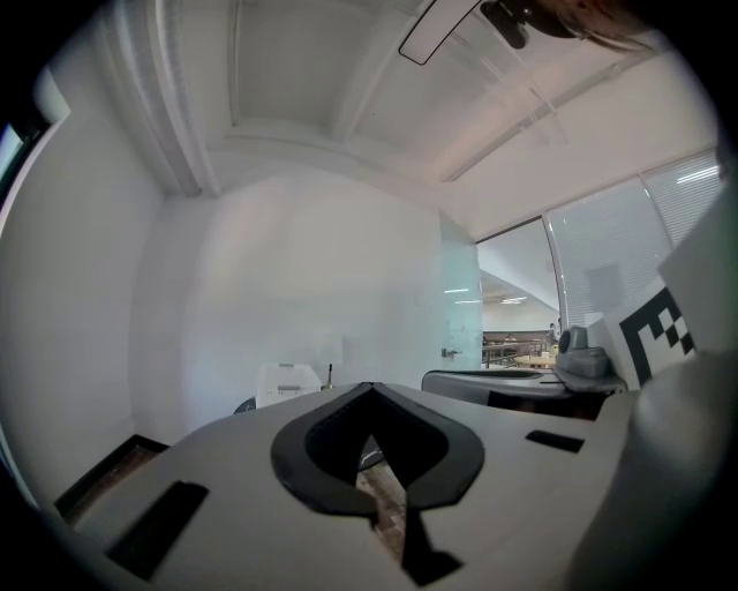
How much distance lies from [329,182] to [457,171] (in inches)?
75.54

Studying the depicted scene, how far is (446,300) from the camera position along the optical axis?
1.704 metres

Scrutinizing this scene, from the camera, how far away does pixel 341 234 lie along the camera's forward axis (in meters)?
1.346

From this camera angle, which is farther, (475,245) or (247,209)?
(475,245)

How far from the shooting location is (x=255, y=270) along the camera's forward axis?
3.455 ft

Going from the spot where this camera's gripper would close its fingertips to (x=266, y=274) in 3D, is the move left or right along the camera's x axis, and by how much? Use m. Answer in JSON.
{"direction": "left", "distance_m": 0.709}

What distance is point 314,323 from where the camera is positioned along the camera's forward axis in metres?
1.168

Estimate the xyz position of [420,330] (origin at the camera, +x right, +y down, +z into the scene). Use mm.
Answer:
(456, 316, 1516)

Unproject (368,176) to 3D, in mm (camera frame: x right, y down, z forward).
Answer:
(-14, -1268, 1631)

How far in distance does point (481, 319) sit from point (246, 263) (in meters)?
2.437

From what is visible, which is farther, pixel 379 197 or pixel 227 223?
pixel 379 197

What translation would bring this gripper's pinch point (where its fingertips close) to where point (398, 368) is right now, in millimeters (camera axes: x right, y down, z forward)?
(231, 556, 1265)

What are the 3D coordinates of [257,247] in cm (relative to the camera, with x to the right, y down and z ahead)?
(-78.5, -33.7, 107.6)

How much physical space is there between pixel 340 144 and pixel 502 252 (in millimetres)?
2802

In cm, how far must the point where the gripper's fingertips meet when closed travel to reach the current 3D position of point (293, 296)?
115.7

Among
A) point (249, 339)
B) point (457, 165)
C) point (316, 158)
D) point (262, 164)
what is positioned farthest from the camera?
point (457, 165)

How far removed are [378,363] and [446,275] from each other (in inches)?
45.15

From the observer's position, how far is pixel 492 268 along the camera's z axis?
7.759 ft

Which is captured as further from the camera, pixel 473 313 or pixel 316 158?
pixel 473 313

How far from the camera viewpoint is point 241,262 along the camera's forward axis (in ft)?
3.350

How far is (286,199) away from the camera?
119.9cm

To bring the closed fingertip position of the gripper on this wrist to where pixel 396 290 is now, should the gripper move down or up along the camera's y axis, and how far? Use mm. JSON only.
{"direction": "up", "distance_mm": 99}

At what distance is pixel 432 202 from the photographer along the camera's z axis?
2069 mm

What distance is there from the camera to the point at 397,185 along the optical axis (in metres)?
1.844

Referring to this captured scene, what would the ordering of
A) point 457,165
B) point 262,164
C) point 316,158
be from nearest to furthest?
point 262,164
point 316,158
point 457,165

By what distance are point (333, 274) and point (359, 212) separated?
614 mm

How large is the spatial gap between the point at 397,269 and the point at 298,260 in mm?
823
